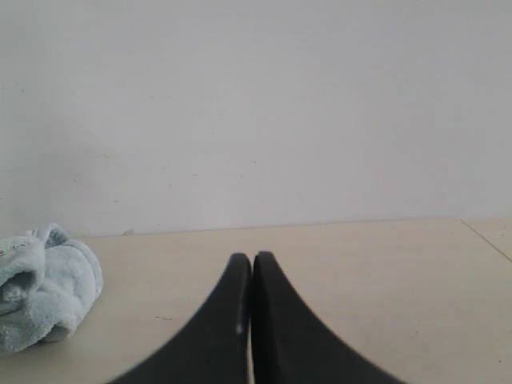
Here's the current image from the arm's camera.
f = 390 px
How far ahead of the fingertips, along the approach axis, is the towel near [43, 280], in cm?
around 26 cm
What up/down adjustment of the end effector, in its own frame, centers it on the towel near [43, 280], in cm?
down by 18 cm
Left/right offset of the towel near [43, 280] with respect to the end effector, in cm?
left by 22 cm
